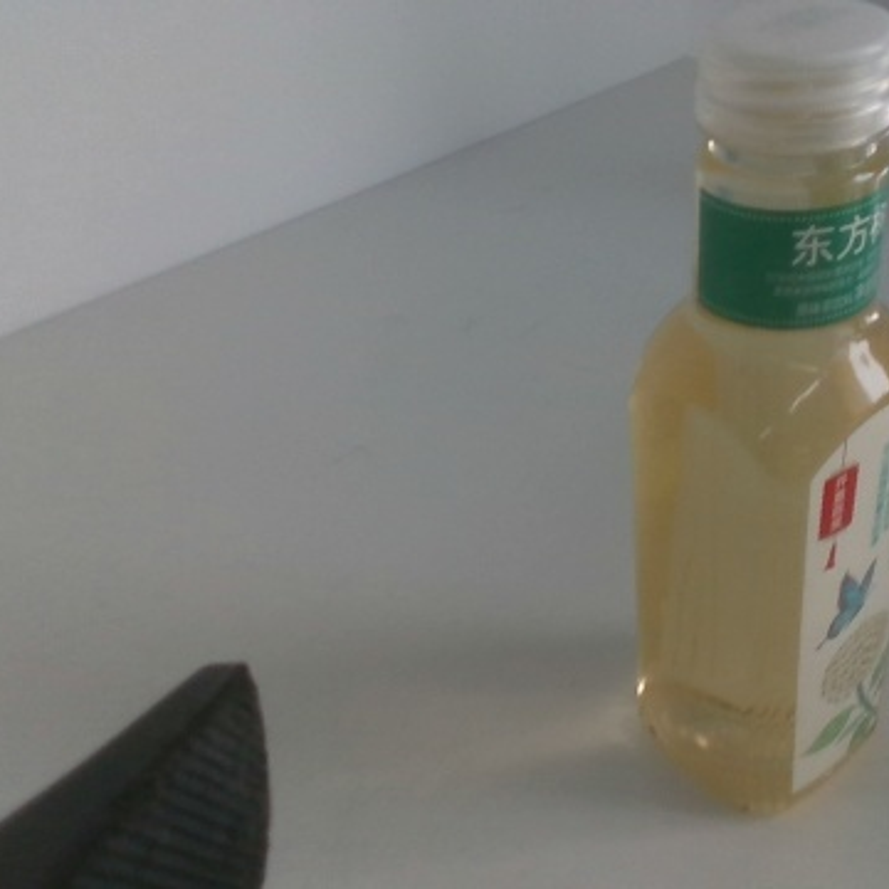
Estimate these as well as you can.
In the direction the fingers point, how far is the tea bottle ahead of the jaws, in cm? Answer: Approx. 11.6 cm.
How far is the tea bottle laterally from where the fingertips are, in cm? Answer: It comes to 3.8 cm right.
